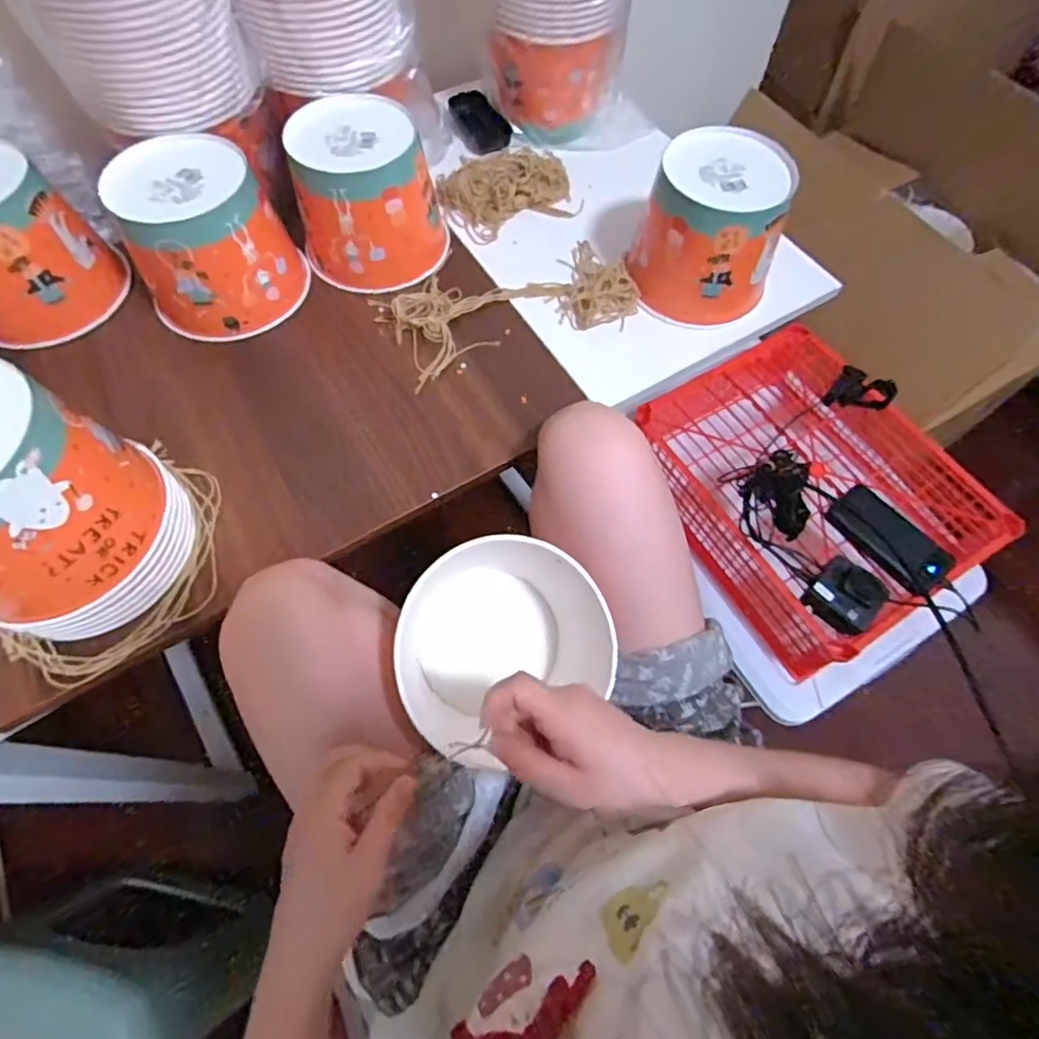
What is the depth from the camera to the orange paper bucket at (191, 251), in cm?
59.4
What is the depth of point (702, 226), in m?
0.546
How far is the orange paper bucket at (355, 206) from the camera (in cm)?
62.8
